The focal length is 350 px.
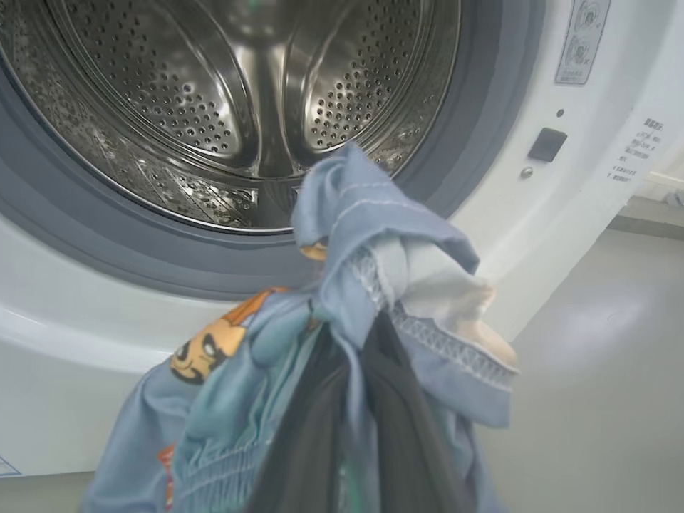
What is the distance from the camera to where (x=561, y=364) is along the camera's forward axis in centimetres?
66.2

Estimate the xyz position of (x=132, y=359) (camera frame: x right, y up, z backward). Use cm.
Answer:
(-16.5, -8.1, -28.8)

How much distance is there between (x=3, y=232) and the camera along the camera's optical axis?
217 millimetres

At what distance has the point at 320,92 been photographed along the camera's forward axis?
542 millimetres

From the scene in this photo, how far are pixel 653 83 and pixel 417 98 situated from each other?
368 mm

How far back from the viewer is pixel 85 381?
28.1 centimetres

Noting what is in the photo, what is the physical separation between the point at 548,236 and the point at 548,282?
6.4 cm

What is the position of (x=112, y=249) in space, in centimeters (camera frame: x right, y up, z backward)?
(-15.1, 0.5, -24.0)

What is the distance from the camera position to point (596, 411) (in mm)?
598

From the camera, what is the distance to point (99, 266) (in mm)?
243

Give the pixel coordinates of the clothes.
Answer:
(374, 234)

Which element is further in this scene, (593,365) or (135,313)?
(593,365)

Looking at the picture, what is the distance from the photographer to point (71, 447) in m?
0.336

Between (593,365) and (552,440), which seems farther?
(593,365)

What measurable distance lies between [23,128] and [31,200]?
6.3 centimetres

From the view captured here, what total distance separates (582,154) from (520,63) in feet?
0.306

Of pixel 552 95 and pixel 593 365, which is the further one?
pixel 593 365

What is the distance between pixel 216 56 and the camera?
1.571ft
